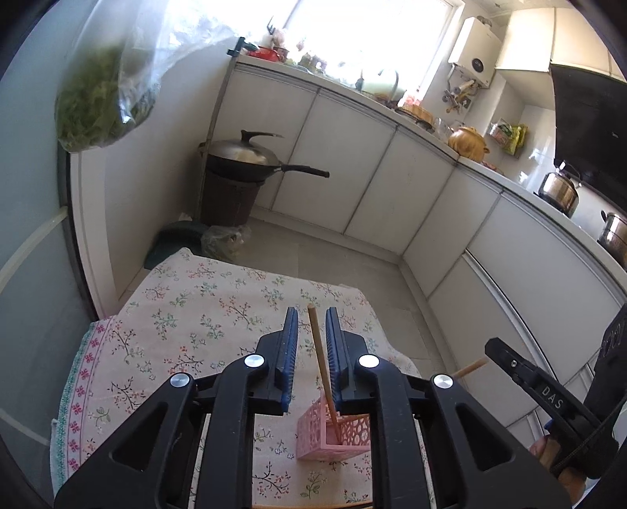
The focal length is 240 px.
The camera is 343 mm above the tabletop.
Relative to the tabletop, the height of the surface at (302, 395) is 0 mm.
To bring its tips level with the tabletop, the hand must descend 246 mm.
